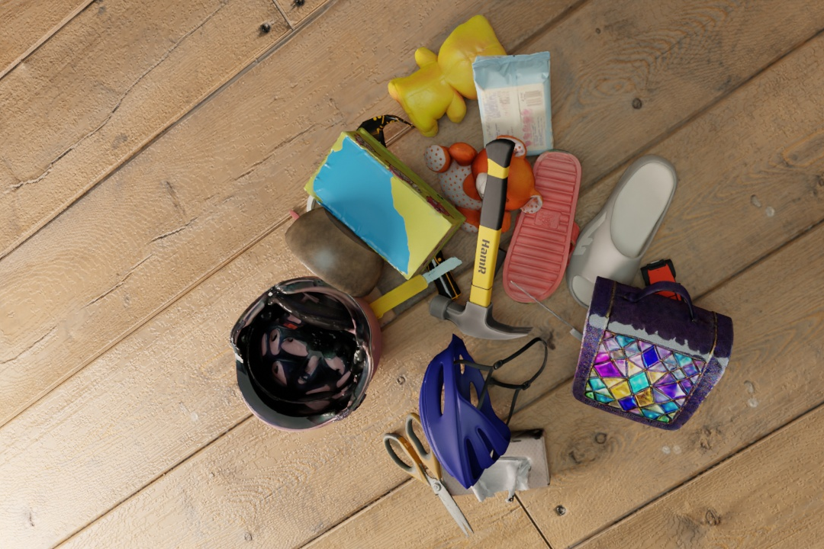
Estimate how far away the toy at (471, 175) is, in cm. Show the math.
Edges: (427, 167), (532, 168)
Actual size across the line of sight ~ 16.0 cm
Size in pixels = sqrt((532 - 427)**2 + (168 - 167)**2) = 105 px
Focal length ~ 700 px
Depth = focal length * actual size / size in pixels = 700 * 16.0 / 105 = 106.7 cm
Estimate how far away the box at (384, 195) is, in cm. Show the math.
Edges: (328, 152), (440, 248)
Actual size across the line of sight ~ 22.6 cm
Size in pixels = sqrt((440 - 328)**2 + (248 - 152)**2) = 148 px
Depth = focal length * actual size / size in pixels = 700 * 22.6 / 148 = 106.9 cm
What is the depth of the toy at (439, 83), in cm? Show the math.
Edges: (405, 111), (498, 39)
Actual size across the line of sight ~ 18.5 cm
Size in pixels = sqrt((498 - 405)**2 + (111 - 39)**2) = 118 px
Depth = focal length * actual size / size in pixels = 700 * 18.5 / 118 = 109.7 cm
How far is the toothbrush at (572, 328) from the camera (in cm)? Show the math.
Edges: (511, 281), (581, 339)
Actual size across the line of sight ~ 14.4 cm
Size in pixels = sqrt((581 - 511)**2 + (339 - 281)**2) = 91 px
Depth = focal length * actual size / size in pixels = 700 * 14.4 / 91 = 110.8 cm
